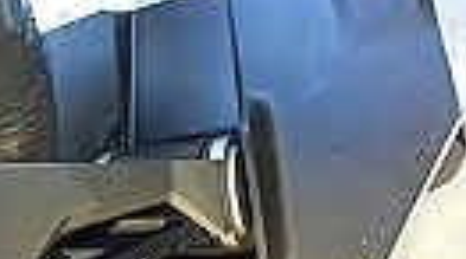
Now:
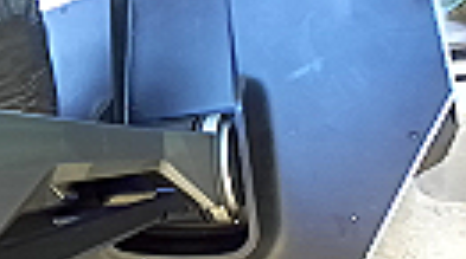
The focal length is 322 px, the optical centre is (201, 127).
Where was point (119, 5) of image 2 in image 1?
[122, 23]
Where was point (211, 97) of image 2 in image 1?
[216, 116]
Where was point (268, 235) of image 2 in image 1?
out of view
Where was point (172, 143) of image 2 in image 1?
[180, 174]
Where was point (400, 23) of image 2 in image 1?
[405, 44]
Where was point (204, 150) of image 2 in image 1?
[211, 177]
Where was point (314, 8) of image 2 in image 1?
[319, 29]
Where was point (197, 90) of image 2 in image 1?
[202, 109]
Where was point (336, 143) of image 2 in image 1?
[343, 166]
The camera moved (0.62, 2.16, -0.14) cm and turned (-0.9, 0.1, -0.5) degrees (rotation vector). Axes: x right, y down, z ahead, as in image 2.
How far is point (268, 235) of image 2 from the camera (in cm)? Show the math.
Same point in image 1: out of view, so can't triangulate
Estimated depth ~ 37.0 cm
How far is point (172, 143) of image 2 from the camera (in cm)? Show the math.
Same point in image 1: (180, 174)
Lens distortion: small
Corrected for the turn = (180, 174) rotated by (0.9, -0.1, 0.5) degrees = (179, 169)
Shift in y = 169 - 143 = 26 px
Pixels from centre = 169 - 127 = 42 px
Depth = (focal length * move down - pixels from centre * move ahead) / shift = (322 * 2.16 - 42 * (-0.14)) / 26 = (695.52 - (-5.88)) / 26 = 701.4 / 26 = 27.0 cm
